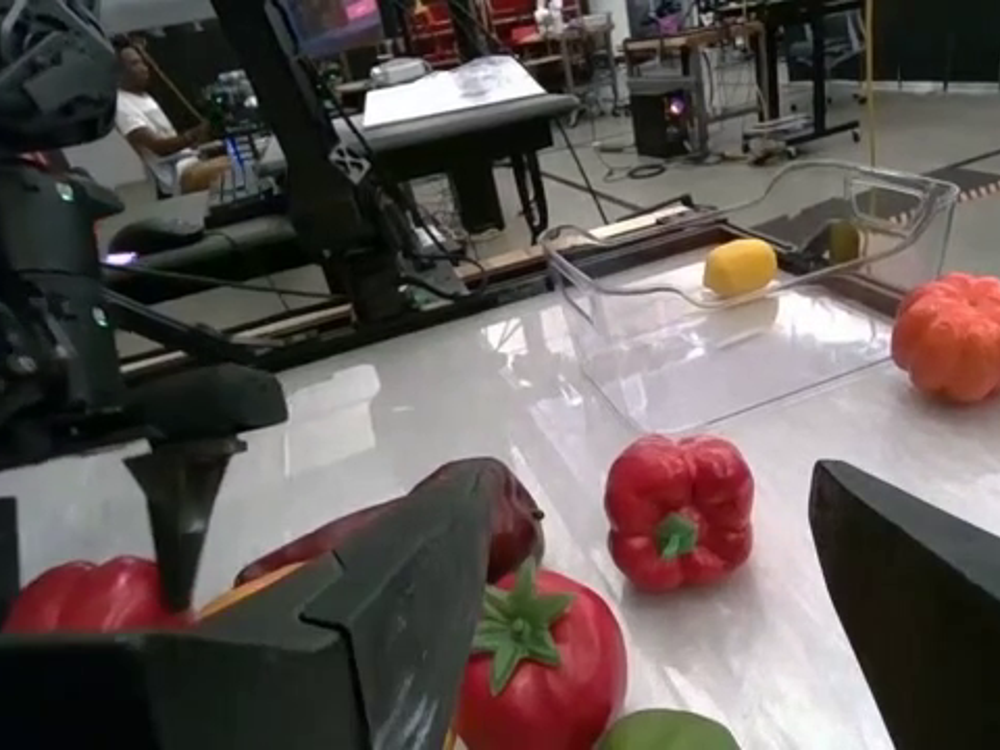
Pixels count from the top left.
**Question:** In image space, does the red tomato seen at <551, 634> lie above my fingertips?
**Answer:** no

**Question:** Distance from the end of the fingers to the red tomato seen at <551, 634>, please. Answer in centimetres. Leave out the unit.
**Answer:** 14.6

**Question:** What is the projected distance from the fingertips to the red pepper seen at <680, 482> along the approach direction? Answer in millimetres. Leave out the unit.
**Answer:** 169

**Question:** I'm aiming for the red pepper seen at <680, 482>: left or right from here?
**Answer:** right

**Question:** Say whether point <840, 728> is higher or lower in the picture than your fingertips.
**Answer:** lower

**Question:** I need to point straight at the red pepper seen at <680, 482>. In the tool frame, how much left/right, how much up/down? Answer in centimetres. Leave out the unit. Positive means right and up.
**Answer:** 3.0, -9.2

